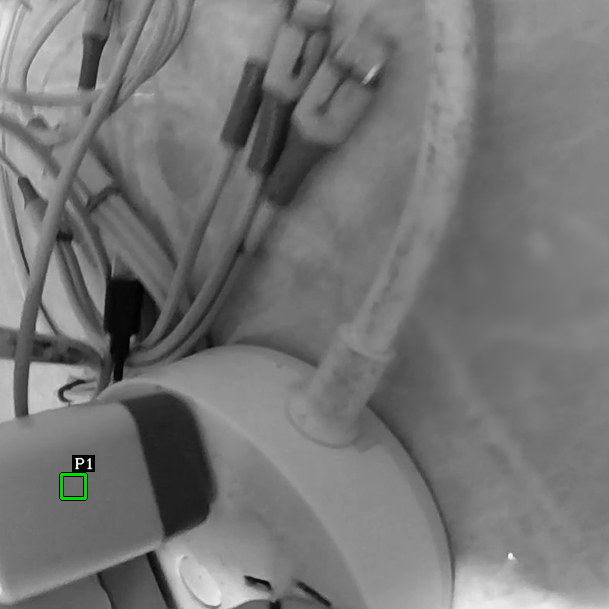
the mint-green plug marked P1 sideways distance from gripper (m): left 0.032
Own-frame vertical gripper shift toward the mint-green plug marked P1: up
